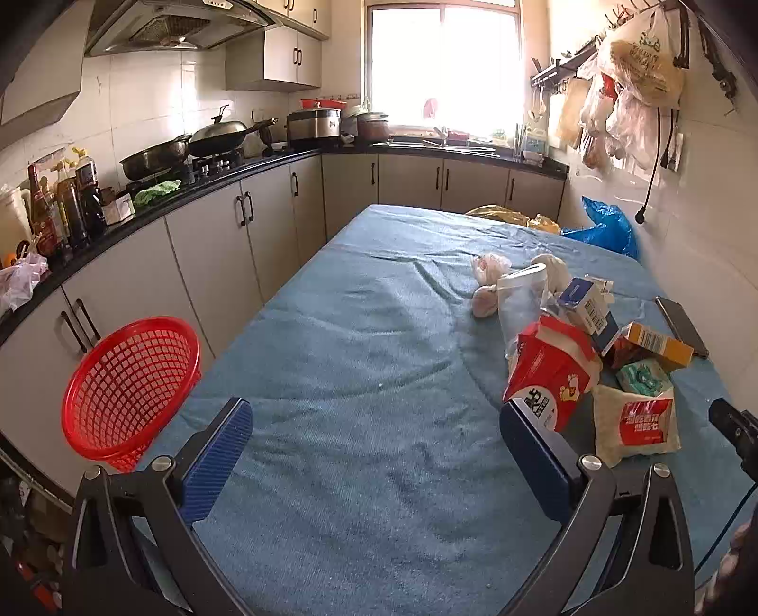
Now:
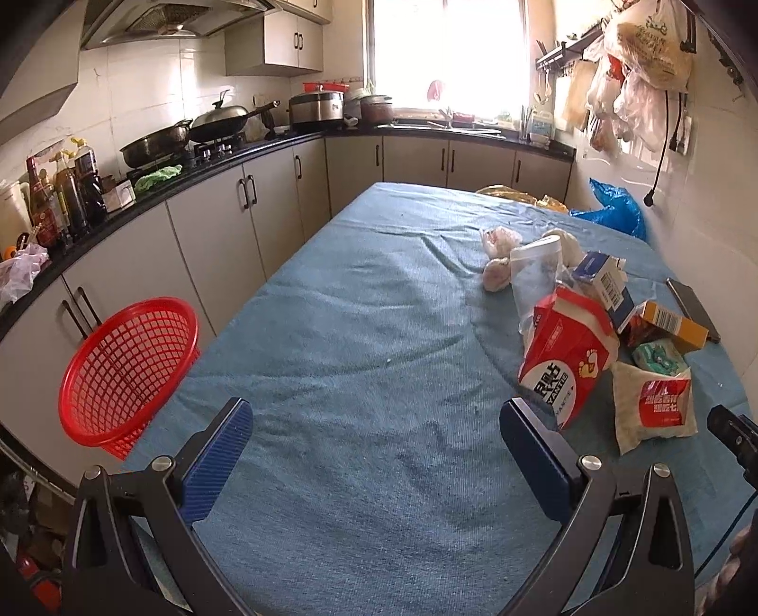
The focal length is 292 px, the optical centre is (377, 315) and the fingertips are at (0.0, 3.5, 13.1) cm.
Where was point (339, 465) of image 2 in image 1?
[334, 481]
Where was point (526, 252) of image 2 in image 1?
[512, 281]
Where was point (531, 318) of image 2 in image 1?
[515, 345]
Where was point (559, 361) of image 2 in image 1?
[541, 387]
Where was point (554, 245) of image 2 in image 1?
[540, 274]
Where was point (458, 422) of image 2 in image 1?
[444, 444]
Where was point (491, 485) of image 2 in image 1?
[475, 501]
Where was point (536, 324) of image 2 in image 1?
[520, 351]
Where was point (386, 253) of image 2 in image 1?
[379, 279]
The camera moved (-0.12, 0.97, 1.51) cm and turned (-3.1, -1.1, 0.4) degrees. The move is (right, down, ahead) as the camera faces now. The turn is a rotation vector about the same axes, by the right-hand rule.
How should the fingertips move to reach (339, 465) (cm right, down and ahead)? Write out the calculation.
In image 1: (334, 481)
Lens distortion: too large to triangulate
Depth ≈ 15.9 cm
Right of the camera ≈ -2.3 cm
Down from the camera ≈ 9.0 cm
From the fingertips = (right, down, depth) − fingertips = (-2.3, 9.0, 15.9) − (0.0, 3.5, 13.1) = (-2.3, 5.5, 2.8) cm
If I closed now, would that point be between the fingertips? no
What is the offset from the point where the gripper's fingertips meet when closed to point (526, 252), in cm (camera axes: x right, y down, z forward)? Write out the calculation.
In image 1: (512, 281)
Lens distortion: too large to triangulate
Depth ≈ 24.4 cm
Right of the camera ≈ 14.0 cm
Down from the camera ≈ -5.9 cm
From the fingertips = (right, down, depth) − fingertips = (14.0, -5.9, 24.4) − (0.0, 3.5, 13.1) = (14.0, -9.4, 11.3) cm
If I closed now, would that point be between the fingertips? no
